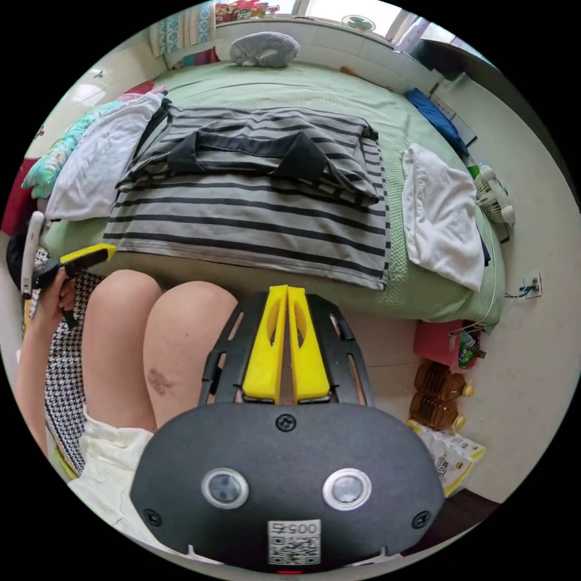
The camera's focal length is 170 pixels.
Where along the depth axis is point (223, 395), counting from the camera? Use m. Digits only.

0.056

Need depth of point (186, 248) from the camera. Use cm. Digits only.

22.9

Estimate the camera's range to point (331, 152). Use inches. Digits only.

8.9

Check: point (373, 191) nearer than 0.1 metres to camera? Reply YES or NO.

NO

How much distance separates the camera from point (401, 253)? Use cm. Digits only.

26.0

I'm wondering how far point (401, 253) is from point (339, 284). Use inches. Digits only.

5.3

